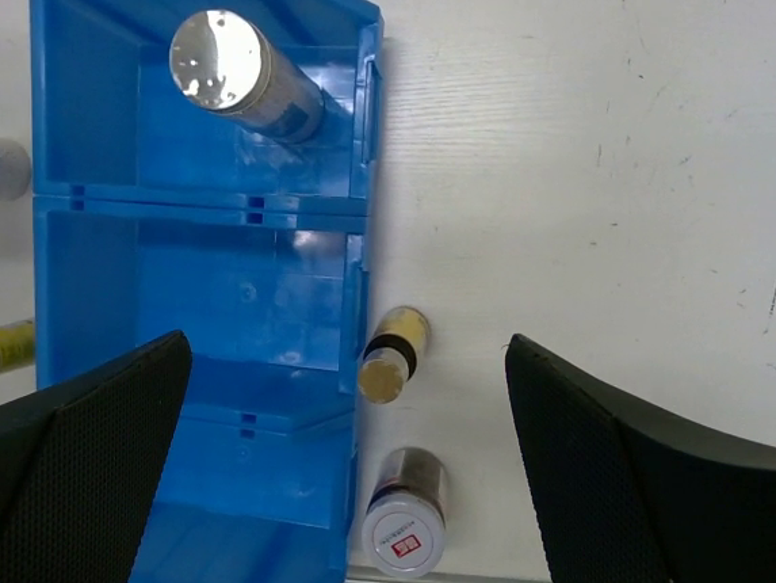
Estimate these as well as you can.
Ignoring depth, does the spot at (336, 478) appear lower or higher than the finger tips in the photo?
lower
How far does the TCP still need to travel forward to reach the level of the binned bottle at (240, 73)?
20.4 centimetres
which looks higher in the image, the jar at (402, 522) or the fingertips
the fingertips
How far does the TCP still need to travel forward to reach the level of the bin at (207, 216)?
18.3 centimetres
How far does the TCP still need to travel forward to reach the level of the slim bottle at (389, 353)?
9.3 centimetres
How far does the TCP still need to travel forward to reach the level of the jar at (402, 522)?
2.7 centimetres
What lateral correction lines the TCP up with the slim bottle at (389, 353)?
1.8 centimetres to the right
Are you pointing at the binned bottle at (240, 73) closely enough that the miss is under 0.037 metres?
no
